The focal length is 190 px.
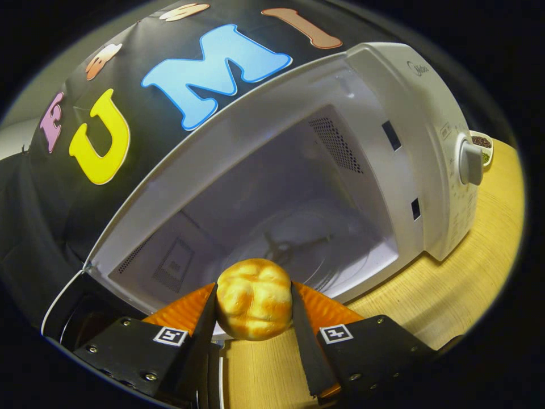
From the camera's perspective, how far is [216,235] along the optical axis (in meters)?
0.382

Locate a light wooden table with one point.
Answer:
(453, 301)

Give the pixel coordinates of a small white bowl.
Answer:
(483, 149)

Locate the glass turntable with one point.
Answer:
[334, 250]

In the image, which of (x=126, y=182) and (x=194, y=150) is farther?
(x=126, y=182)

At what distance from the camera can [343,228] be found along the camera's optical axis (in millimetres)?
240

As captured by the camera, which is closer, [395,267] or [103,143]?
[395,267]

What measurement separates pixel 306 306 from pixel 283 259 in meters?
0.164

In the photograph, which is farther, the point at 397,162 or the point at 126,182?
the point at 126,182

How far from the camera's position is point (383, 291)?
16.0 cm

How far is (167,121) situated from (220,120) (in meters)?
0.443

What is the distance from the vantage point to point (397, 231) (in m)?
0.138

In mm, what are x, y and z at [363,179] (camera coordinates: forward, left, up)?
(146, -78, 25)

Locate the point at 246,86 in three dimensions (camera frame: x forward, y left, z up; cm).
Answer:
(37.4, 5.6, 34.3)

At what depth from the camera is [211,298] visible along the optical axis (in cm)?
10.6

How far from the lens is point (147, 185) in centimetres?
10.1

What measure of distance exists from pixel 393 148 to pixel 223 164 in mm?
115

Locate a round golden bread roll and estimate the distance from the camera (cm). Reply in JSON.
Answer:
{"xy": [254, 298], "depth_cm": 10.7}

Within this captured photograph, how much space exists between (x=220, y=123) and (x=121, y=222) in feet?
0.365

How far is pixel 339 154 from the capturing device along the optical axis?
0.514 feet

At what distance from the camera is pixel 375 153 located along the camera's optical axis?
10.7 centimetres

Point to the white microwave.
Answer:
(414, 125)
